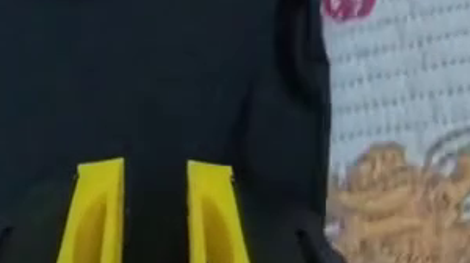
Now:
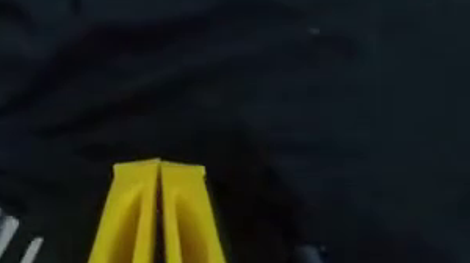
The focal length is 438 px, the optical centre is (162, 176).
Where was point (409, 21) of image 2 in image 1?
[15, 192]
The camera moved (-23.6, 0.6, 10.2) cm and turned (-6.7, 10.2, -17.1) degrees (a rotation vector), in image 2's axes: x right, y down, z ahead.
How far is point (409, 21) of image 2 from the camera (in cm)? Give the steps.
Match in image 1: (15, 192)
Lens distortion: too large to triangulate
Depth: about 15.3 cm
